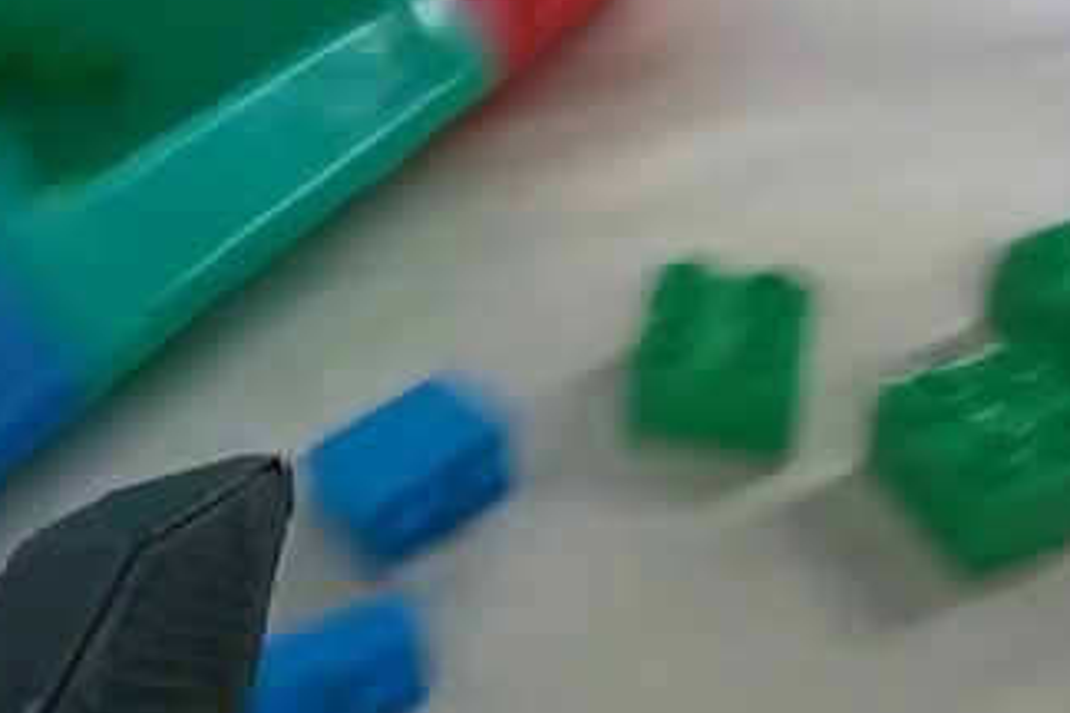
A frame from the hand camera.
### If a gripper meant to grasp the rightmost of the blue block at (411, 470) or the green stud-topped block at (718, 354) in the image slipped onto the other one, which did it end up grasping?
The blue block.

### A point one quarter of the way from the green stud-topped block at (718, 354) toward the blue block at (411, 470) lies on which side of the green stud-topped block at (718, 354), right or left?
Left.

